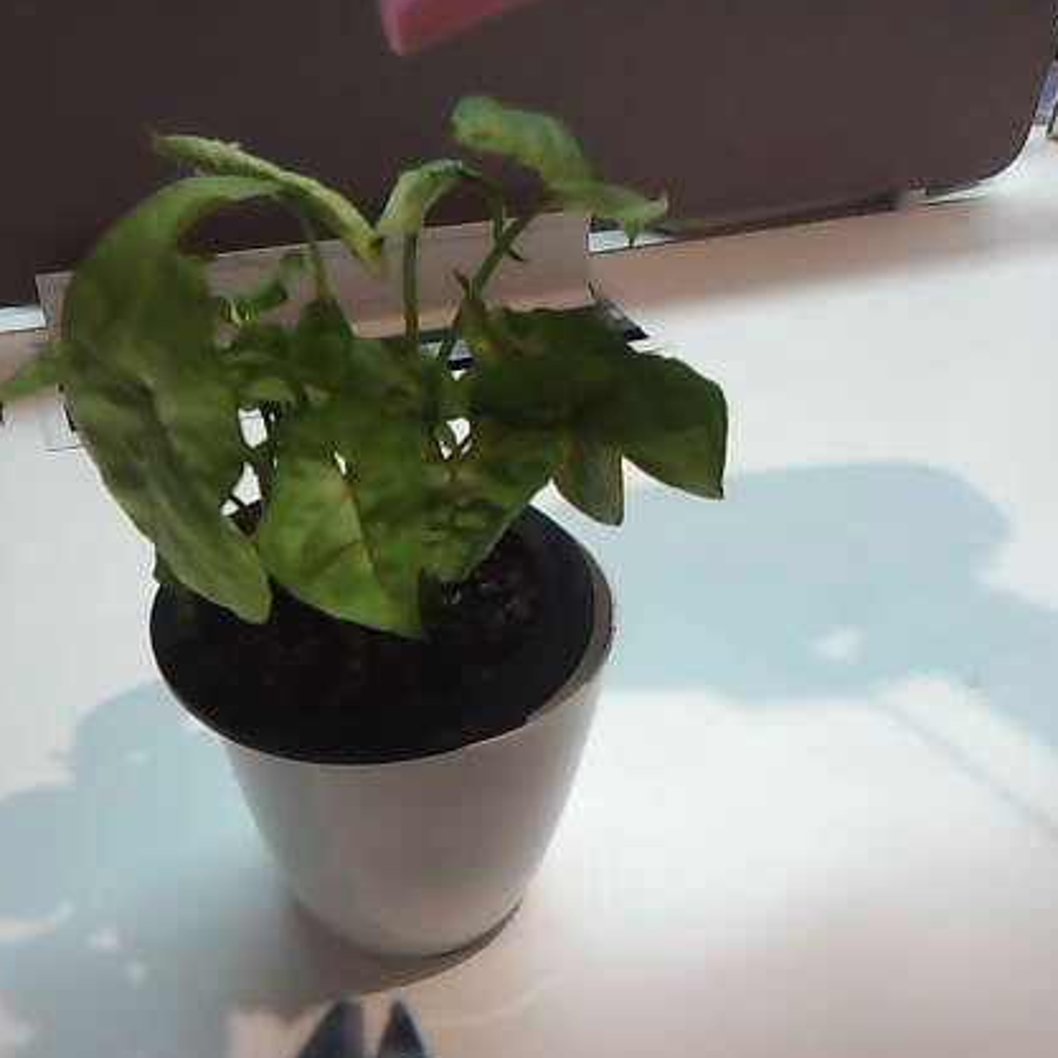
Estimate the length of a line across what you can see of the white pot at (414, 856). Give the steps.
Physical size ~ 11.2 cm
Edge pixels: (284, 875), (590, 717)
Size in the image = sqrt((590 - 284)**2 + (875 - 717)**2) = 344 px
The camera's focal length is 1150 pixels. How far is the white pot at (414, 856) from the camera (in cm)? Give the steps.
Distance from the camera = focal length * physical size / size in the image = 1150 * 11.2 / 344 = 37.4 cm
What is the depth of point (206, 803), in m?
0.452
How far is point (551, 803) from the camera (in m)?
0.365
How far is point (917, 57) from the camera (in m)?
0.883
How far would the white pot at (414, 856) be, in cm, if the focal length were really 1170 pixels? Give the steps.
Distance from the camera = focal length * physical size / size in the image = 1170 * 11.2 / 344 = 38.1 cm
